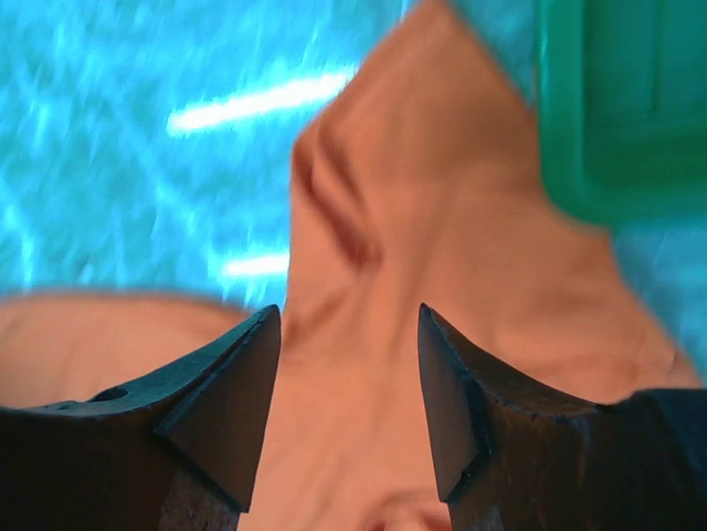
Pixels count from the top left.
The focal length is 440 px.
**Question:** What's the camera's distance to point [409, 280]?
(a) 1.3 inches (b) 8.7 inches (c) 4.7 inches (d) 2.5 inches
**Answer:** (b) 8.7 inches

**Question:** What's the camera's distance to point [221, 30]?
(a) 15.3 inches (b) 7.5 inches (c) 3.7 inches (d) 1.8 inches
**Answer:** (b) 7.5 inches

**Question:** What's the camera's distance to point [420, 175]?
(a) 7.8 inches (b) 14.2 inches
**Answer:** (a) 7.8 inches

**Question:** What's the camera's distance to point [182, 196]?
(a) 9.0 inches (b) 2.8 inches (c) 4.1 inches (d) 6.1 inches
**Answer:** (a) 9.0 inches

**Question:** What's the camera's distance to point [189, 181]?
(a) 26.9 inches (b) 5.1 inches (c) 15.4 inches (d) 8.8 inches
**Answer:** (d) 8.8 inches

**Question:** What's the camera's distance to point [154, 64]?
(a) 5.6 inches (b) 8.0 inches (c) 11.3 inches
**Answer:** (b) 8.0 inches

